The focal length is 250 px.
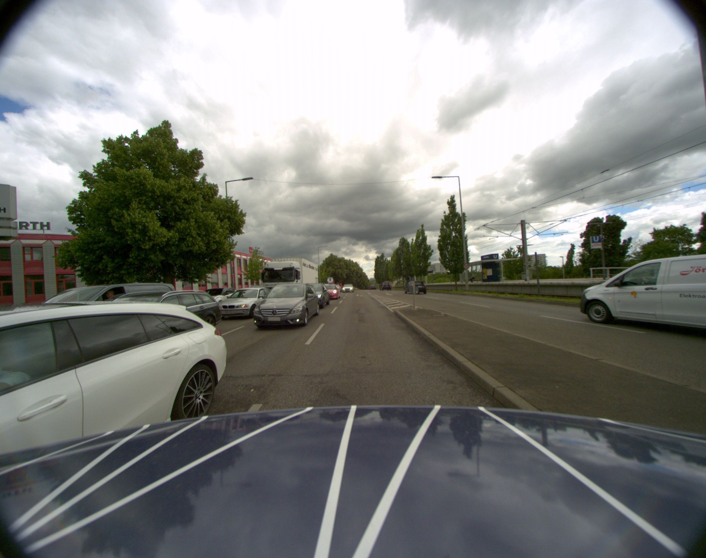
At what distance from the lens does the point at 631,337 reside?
6.28 m

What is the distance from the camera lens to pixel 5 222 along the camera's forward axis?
16277 mm

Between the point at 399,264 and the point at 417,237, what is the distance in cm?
1061

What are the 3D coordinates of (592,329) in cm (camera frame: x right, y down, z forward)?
(698, 140, 726)

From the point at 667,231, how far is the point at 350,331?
272 feet

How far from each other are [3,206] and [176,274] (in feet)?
31.8

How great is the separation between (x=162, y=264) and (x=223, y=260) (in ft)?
12.9

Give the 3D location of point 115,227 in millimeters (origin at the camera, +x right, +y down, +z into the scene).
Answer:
(-11556, -2635, 12008)

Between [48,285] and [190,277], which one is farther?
[48,285]

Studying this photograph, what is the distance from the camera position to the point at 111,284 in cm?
1298

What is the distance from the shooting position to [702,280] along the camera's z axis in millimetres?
5299

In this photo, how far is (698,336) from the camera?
6066 millimetres

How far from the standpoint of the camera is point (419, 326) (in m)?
7.96

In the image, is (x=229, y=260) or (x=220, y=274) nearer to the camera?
(x=229, y=260)

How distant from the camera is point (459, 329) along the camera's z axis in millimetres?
7352

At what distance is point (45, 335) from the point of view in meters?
1.75

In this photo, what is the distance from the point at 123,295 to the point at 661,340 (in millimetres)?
15800

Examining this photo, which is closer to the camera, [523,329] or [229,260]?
[523,329]

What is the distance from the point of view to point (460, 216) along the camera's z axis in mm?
26904

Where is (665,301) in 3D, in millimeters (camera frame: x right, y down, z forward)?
(7383, 470, 5878)

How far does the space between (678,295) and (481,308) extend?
742 cm

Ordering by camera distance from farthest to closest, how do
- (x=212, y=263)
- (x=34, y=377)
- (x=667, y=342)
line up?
(x=212, y=263) > (x=667, y=342) > (x=34, y=377)

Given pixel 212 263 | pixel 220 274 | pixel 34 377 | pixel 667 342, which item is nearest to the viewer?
pixel 34 377
